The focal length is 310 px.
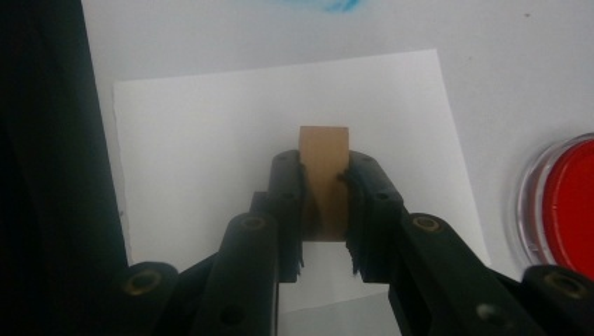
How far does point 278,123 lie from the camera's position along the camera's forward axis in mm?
131

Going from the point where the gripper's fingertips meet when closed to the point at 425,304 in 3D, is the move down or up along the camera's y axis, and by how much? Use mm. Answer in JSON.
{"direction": "down", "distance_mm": 19}

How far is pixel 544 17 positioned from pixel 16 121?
0.251 meters

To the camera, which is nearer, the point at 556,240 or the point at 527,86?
the point at 556,240

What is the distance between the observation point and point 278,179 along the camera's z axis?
0.287 ft

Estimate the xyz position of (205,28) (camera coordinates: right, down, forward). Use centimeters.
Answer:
(-4.0, -6.2, 13.3)

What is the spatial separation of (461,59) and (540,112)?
0.048 m

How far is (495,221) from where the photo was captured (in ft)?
0.455

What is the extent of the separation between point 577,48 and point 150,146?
0.217m

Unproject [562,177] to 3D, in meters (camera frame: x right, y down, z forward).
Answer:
(0.115, 0.004, 0.130)

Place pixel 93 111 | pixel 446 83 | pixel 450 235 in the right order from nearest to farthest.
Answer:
pixel 450 235, pixel 93 111, pixel 446 83

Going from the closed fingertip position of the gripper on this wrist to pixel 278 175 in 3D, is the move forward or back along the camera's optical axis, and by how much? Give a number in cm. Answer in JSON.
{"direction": "back", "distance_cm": 2.2}

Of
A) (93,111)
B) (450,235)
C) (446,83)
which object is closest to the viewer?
(450,235)

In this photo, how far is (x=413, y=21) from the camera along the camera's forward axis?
0.484ft

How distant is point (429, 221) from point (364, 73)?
0.284 ft

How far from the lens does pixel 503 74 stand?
150 millimetres

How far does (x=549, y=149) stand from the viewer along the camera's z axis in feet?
0.469

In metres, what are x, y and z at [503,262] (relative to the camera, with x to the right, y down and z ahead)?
(0.094, 0.042, 0.136)

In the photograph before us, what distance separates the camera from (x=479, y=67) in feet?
0.488

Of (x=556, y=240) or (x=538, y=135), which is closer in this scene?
(x=556, y=240)

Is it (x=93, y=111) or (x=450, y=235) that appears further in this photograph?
(x=93, y=111)

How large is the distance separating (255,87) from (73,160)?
0.078 metres

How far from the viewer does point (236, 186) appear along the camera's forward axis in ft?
0.412

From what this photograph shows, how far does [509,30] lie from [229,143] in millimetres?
152

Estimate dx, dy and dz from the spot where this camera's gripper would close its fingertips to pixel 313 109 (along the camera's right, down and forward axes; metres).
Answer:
(-0.001, -0.034, 0.022)

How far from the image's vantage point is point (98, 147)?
121mm

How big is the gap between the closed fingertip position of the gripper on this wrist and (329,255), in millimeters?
31
